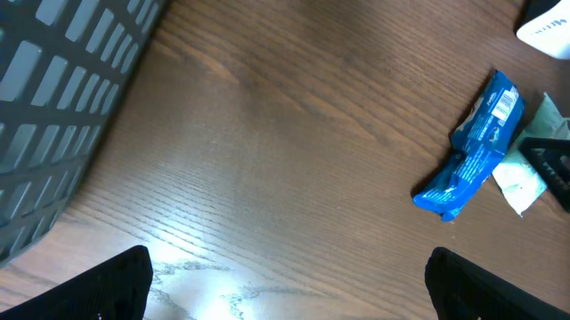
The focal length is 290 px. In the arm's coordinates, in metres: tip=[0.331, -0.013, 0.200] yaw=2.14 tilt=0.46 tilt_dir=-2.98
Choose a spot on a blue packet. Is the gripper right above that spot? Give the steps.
Blue packet: pixel (482, 136)
Where the gripper would land: (246, 186)
Offset right in the picture ~ 0.240 m
Offset up in the picture ~ 0.054 m
Picture right, in the arm's axes = (cos(yaw), sin(yaw)) = (cos(2.14), sin(2.14)) = (-0.539, 0.842)
Picture up, in the arm's axes = (-sin(yaw), cos(yaw)) = (-0.842, -0.539)
Move = offset right * picture right + offset up * picture up = 0.240 * (-0.539, 0.842) + 0.054 * (-0.842, -0.539) = (-0.175, 0.173) m
New position = tip + move = (0.331, -0.013) + (-0.175, 0.173) = (0.156, 0.160) m
Distance to move = sqrt((-0.175)**2 + 0.173**2) = 0.246 m
Lined up (within 0.02 m)? 0.246 >= 0.02, so no
